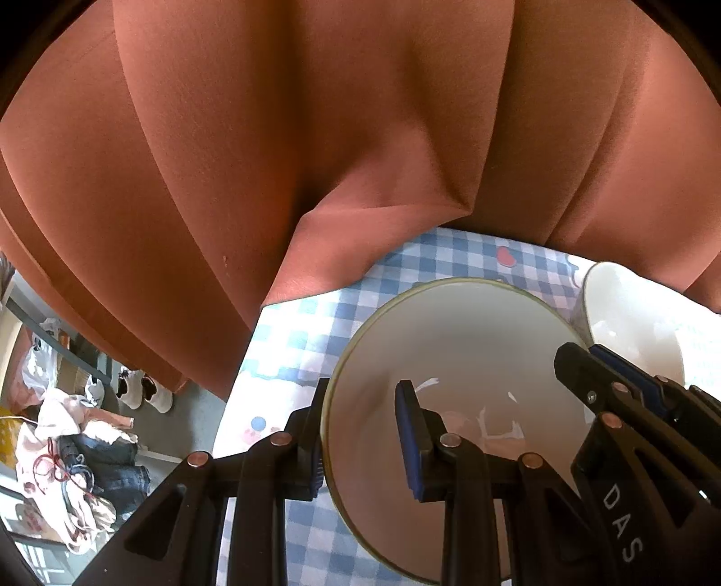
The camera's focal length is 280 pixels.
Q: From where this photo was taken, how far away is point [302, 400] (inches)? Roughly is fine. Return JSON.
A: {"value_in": 7}
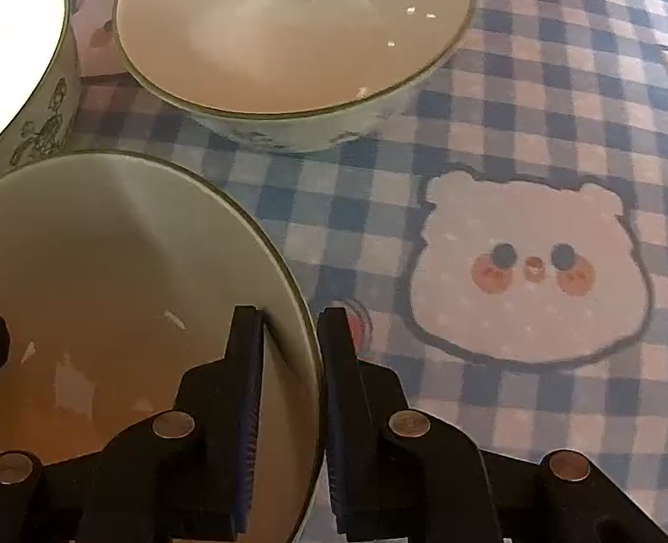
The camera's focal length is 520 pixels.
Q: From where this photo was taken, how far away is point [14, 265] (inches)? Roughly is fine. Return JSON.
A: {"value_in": 5}
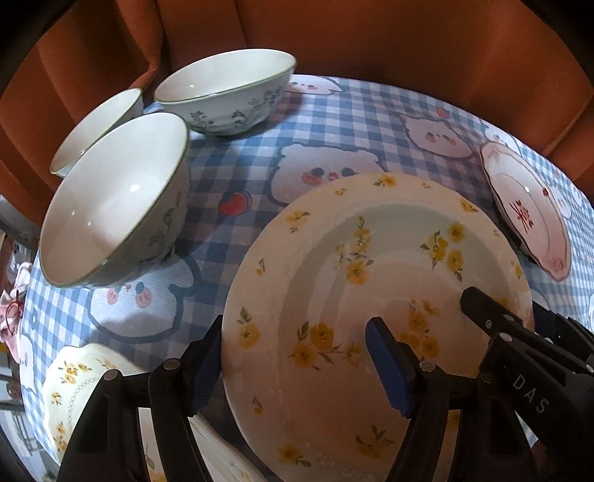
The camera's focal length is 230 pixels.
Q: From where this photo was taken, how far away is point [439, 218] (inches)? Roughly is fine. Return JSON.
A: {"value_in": 5}
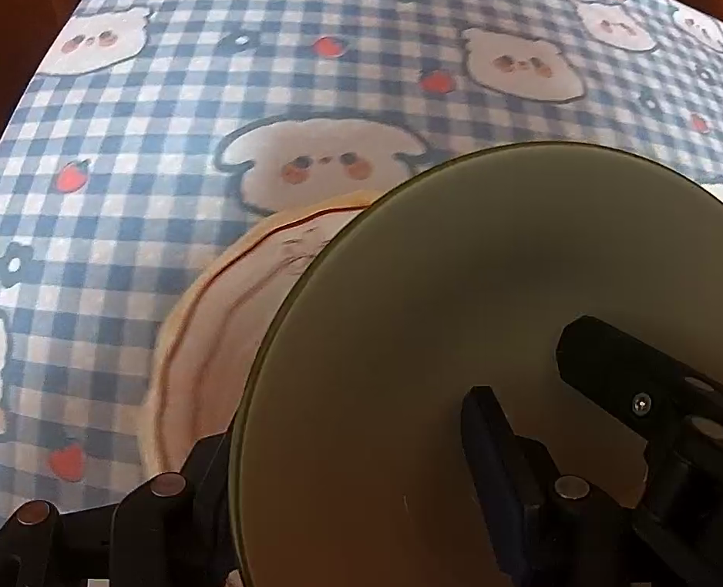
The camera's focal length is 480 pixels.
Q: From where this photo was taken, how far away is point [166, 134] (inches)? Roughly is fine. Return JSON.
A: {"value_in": 10}
